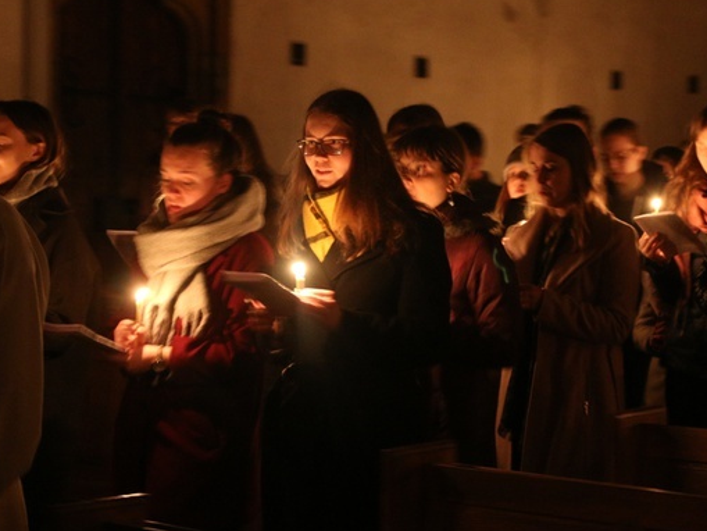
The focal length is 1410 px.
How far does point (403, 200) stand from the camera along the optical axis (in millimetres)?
3699

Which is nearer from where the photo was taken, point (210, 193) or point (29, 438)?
point (29, 438)

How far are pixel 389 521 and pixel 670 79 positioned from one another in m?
9.67

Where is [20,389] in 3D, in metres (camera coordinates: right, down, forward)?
(-0.57, 0.21, 2.44)

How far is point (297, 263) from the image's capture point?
142 inches

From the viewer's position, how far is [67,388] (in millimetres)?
4751

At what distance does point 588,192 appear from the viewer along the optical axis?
5045 mm

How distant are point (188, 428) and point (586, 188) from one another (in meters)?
1.77

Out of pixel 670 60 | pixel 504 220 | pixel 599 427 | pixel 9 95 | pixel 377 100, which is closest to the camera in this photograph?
pixel 599 427

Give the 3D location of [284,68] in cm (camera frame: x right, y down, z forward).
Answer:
(-48, -135, 965)

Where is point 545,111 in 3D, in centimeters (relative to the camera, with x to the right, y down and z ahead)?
(154, -123, 1124)

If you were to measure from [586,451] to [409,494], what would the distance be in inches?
79.0

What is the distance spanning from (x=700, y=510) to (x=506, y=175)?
4.32 meters

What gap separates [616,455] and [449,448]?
2.29 ft

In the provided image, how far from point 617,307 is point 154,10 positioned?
5.19 m

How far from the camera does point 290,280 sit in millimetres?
3897

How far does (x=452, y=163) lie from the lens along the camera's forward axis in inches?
189

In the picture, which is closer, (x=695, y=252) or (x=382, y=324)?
(x=382, y=324)

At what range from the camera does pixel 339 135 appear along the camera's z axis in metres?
3.67

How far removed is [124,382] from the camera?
501 cm

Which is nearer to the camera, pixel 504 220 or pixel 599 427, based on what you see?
pixel 599 427

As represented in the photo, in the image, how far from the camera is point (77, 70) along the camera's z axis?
8908mm

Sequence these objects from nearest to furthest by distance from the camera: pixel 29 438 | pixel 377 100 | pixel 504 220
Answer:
pixel 29 438 < pixel 504 220 < pixel 377 100
